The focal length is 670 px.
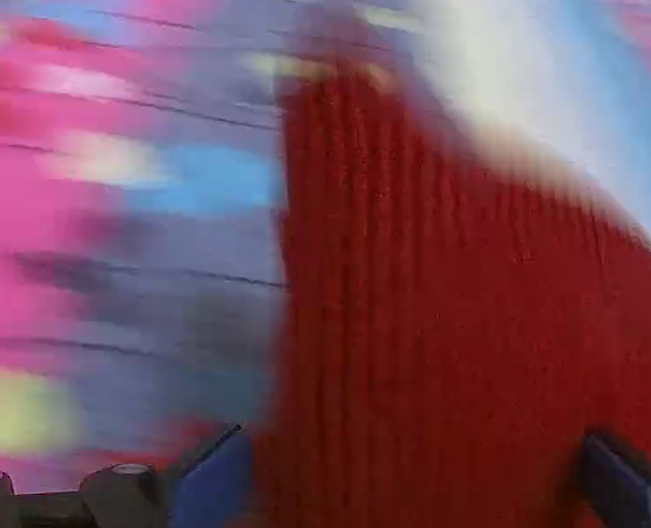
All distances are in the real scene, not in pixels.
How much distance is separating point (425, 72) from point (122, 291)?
0.332 m

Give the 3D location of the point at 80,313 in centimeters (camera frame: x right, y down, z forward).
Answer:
(-10.7, 2.1, 27.5)

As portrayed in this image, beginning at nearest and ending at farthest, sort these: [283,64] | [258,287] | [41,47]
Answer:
[258,287]
[41,47]
[283,64]

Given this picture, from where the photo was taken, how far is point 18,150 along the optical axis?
1.041ft

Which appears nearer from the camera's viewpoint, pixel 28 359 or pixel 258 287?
pixel 28 359

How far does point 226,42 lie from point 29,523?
1.333 ft

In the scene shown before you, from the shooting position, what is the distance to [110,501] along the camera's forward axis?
8.8cm

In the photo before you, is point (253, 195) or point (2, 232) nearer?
point (2, 232)

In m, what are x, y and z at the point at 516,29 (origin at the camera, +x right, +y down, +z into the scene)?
(0.200, -0.254, 0.663)

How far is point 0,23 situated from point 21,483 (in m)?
0.296

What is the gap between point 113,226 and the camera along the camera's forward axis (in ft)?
1.021

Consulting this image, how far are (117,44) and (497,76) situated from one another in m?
0.336

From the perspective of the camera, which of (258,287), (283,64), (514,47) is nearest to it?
(258,287)

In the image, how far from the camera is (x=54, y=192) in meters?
0.311

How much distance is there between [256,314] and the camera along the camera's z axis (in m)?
0.309

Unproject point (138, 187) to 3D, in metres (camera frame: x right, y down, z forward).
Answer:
(-0.097, -0.039, 0.333)

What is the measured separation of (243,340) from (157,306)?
4.2cm

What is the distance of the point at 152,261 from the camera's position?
0.307 metres

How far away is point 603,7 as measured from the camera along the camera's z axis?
0.880 m

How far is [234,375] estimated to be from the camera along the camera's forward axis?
0.285m

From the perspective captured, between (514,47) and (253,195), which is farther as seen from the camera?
(514,47)

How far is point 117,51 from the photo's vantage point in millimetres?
397

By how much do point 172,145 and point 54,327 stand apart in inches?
5.32
